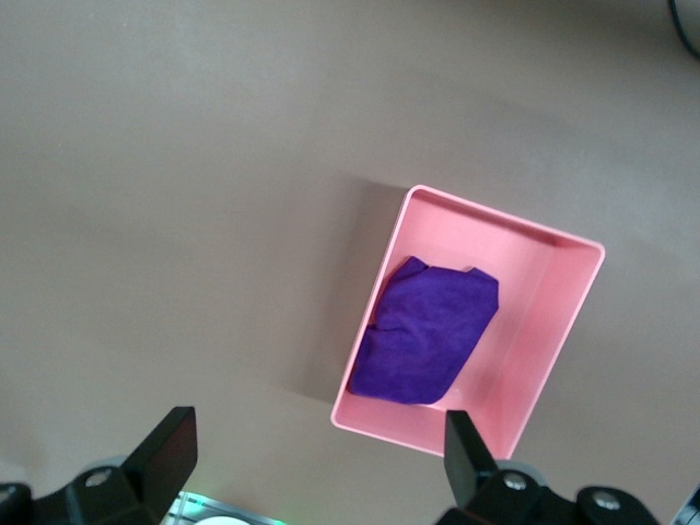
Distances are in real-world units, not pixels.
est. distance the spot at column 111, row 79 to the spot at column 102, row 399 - 473 mm.
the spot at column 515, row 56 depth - 533 mm.
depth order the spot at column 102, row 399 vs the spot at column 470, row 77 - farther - The spot at column 102, row 399.
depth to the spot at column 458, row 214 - 582 mm.
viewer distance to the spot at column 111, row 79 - 547 mm.
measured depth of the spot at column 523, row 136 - 556 mm.
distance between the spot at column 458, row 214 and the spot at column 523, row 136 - 131 mm.
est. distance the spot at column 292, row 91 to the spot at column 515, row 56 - 288 mm.
